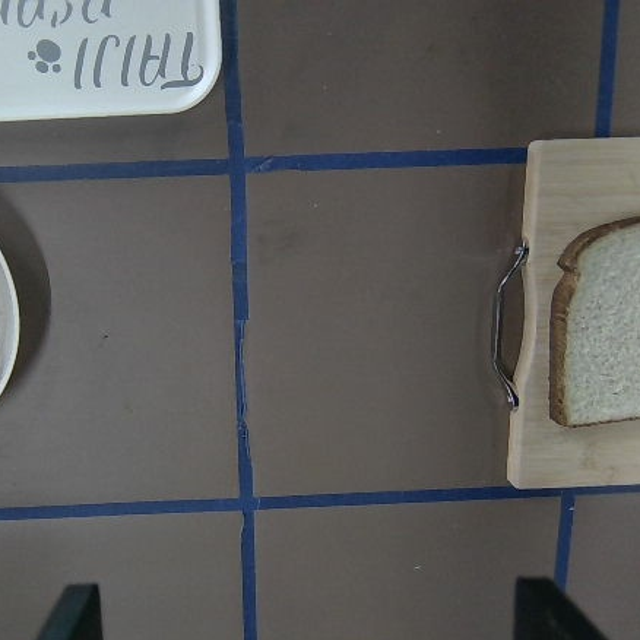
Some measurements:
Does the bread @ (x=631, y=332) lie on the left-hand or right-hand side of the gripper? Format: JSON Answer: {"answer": "right"}
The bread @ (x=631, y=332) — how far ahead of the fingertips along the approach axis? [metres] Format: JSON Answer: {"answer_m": 0.291}
